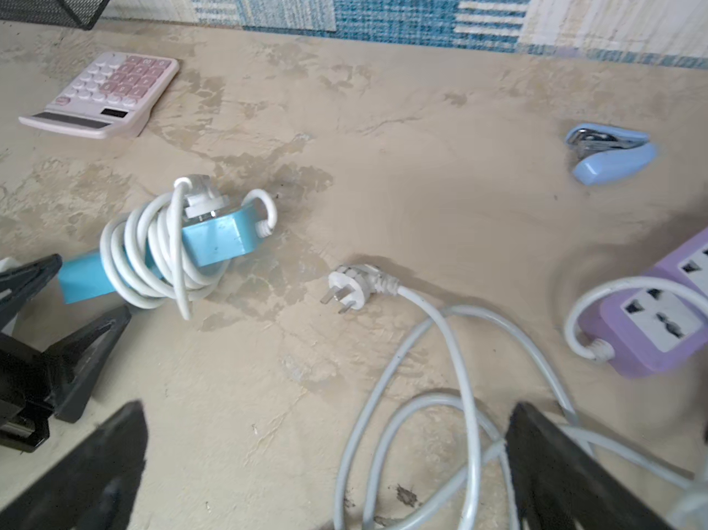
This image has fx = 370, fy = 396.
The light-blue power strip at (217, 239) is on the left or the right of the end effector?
Left.
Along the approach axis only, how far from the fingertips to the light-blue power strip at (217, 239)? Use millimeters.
183 mm.
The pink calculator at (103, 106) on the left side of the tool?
Yes.
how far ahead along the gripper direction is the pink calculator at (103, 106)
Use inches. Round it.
14 in.
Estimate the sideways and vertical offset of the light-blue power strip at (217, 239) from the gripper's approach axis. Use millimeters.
85 mm left; 52 mm down.
